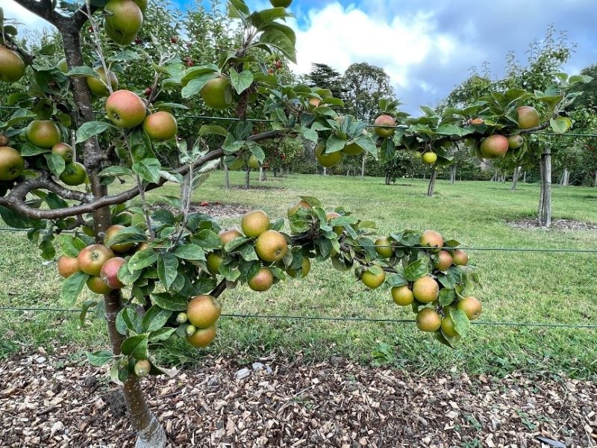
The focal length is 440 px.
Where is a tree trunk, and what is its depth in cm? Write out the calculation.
Position in the image: (545, 189)
Endpoints: (545, 226), (546, 145)
Apparent size = sqrt((546 - 545)^2 + (226 - 145)^2) = 81 px
Physical size: about 85.0 cm
Depth = focal length * physical size / apparent size = 440 * 85.0 / 81 = 461.7 cm
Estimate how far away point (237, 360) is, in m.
1.811
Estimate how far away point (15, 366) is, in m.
1.768
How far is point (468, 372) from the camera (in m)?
1.799
